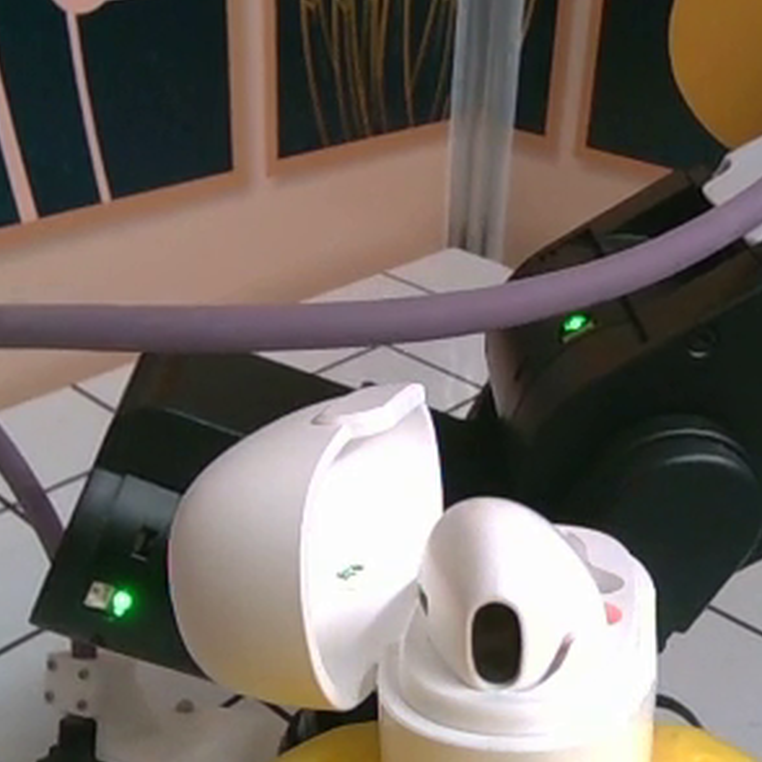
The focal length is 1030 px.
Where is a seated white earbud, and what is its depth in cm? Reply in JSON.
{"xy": [506, 594], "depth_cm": 7.2}
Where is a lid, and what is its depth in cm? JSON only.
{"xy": [299, 532], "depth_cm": 7.3}
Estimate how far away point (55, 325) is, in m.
0.158
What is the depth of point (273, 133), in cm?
76.6
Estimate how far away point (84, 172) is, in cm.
65.2
